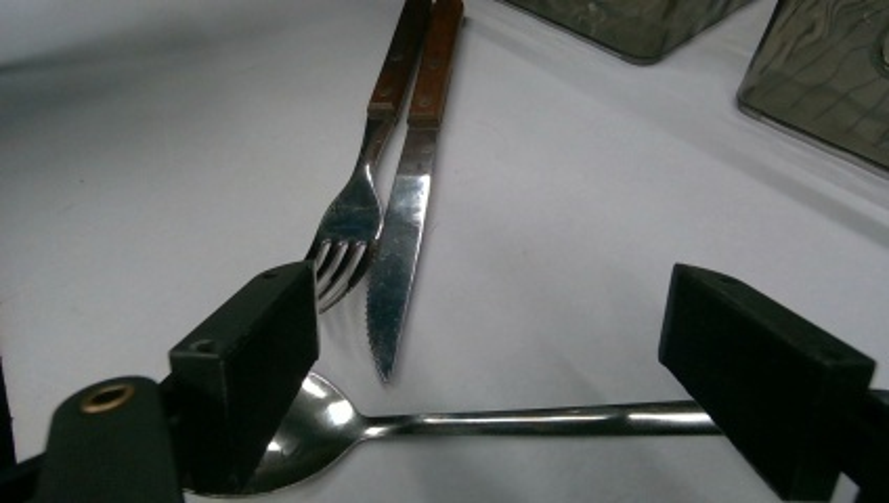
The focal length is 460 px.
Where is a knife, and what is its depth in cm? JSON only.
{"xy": [393, 267], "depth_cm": 14.8}
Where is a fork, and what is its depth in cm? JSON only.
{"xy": [351, 225], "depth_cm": 16.1}
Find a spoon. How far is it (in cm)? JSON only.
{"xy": [321, 428], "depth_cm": 12.1}
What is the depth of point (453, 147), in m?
0.185
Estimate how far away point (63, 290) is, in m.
0.162
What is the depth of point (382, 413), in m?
0.123
